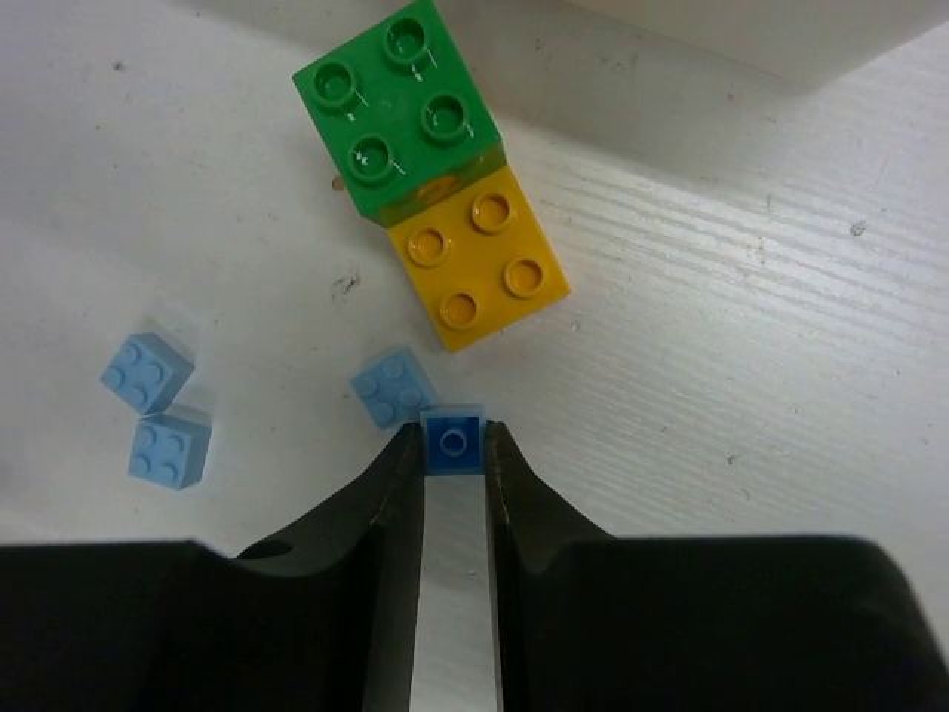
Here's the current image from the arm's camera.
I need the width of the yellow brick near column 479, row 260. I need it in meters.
0.031 meters.
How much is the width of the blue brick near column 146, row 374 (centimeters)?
1.8 centimeters.
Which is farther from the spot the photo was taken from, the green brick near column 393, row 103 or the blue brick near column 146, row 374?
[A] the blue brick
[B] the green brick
A
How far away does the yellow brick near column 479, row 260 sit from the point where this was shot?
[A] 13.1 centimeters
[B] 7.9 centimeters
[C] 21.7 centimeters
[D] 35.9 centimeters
A
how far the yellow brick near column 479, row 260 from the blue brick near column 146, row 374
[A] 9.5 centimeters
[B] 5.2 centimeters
A
